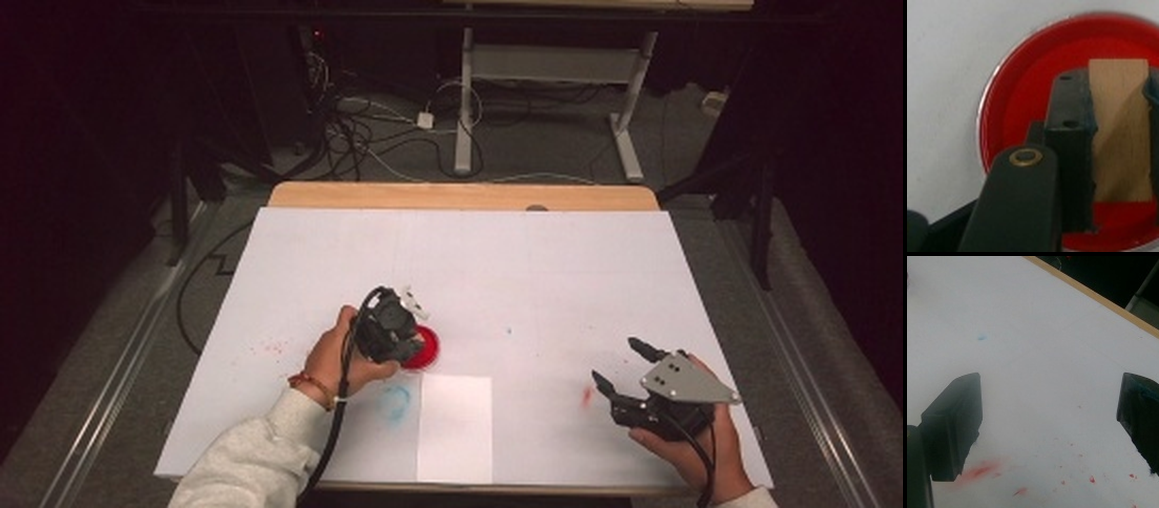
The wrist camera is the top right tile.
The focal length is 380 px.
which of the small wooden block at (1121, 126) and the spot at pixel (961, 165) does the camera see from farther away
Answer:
spot at pixel (961, 165)
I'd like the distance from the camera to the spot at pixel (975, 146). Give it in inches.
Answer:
5.4
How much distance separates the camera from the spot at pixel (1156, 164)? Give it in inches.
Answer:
3.6
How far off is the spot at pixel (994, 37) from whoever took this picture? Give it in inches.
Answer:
5.6
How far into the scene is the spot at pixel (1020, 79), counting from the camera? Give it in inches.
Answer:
4.9
